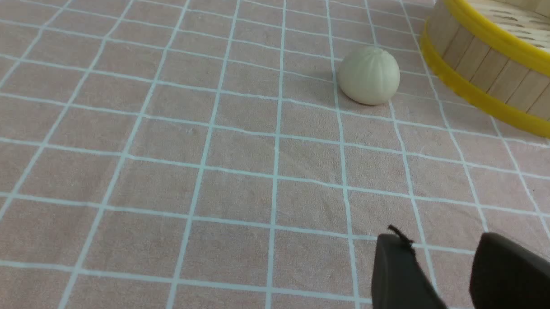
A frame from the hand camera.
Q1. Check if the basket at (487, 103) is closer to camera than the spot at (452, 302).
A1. Nope

